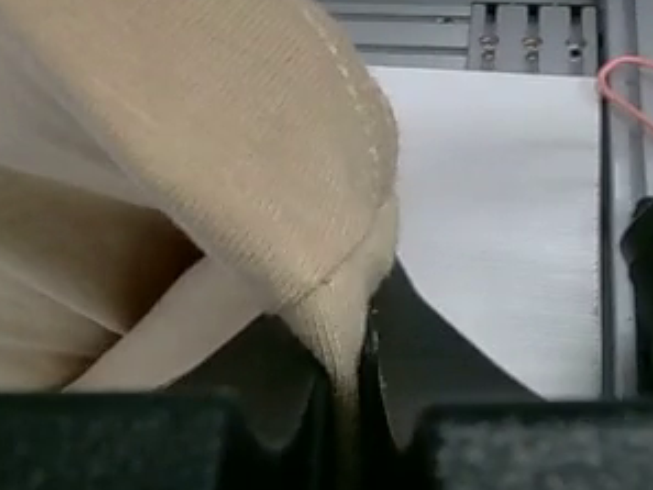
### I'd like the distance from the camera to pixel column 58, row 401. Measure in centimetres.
Looks like 3.6 centimetres.

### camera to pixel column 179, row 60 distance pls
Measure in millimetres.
About 97 millimetres from the camera.

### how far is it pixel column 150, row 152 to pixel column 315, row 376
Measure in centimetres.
3.0 centimetres or so.

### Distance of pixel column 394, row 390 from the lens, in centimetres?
It's about 8.2 centimetres away.

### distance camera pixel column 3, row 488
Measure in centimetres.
About 3.4 centimetres.

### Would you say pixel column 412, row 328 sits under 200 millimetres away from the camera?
yes

